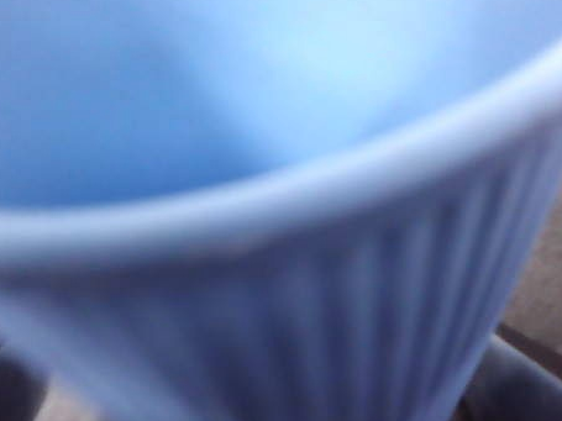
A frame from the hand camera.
The estimated depth of the cup near column 261, row 196 from the camera is 0.048 m.
Pixel column 529, row 220 and the cup near column 261, row 196 sit about 0.035 m from each other.
Between pixel column 295, row 131 and pixel column 15, row 326, the one more in the foreground is pixel column 15, row 326.
The distance between the lens and pixel column 216, row 94 is 0.111 m.
Pixel column 487, row 312 has a depth from the camera of 0.076 m.
Comparing pixel column 135, row 200 with pixel column 529, row 220, the nearer to the camera is pixel column 529, row 220.
The distance from the camera to pixel column 153, row 59 is 0.100 m.
